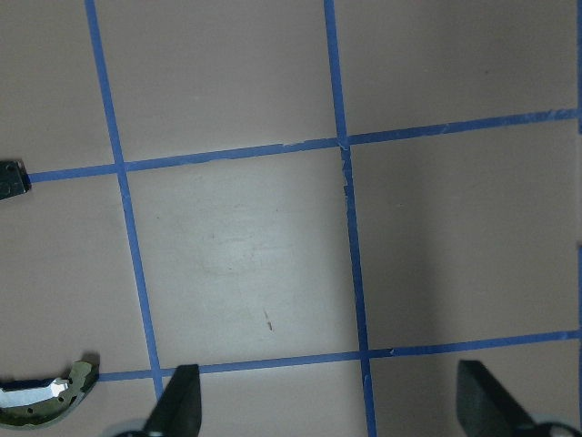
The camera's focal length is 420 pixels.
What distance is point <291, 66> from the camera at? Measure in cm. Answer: 42.8
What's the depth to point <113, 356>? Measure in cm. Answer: 48.9
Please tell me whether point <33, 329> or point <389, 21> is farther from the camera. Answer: point <33, 329>
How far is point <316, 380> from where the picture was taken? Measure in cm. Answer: 48.4
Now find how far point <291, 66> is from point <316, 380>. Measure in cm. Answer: 34.4
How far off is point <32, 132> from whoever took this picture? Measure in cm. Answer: 45.0
